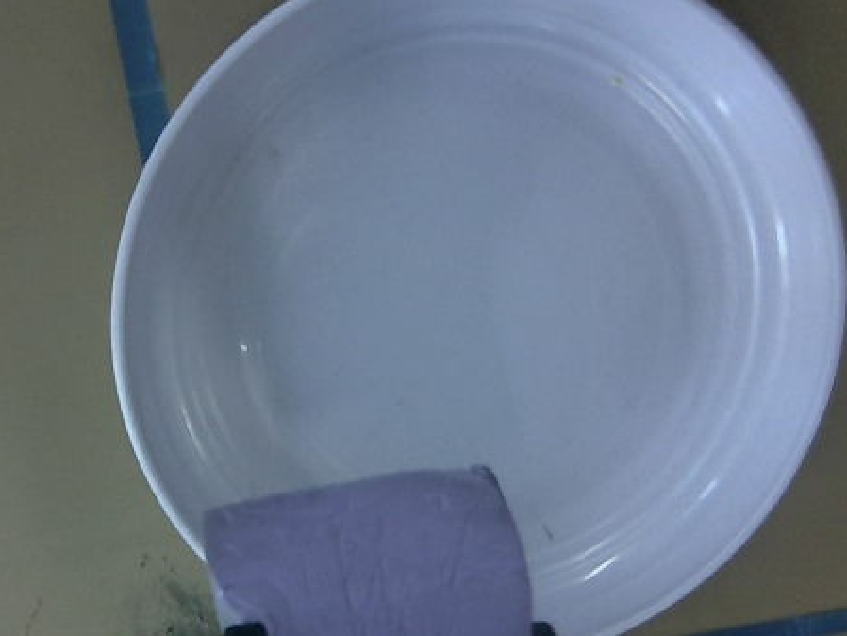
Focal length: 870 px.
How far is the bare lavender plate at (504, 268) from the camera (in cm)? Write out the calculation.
Physical span ≈ 19.5 cm
Edge pixels: (138, 186), (836, 365)
Apparent span = √((836 - 138)² + (365 - 186)²) = 721 px
Depth = focal length · physical span / apparent span = 870 · 19.5 / 721 = 23.5 cm
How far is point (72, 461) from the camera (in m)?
0.27
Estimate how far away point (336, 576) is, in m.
0.14
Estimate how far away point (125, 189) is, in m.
0.25
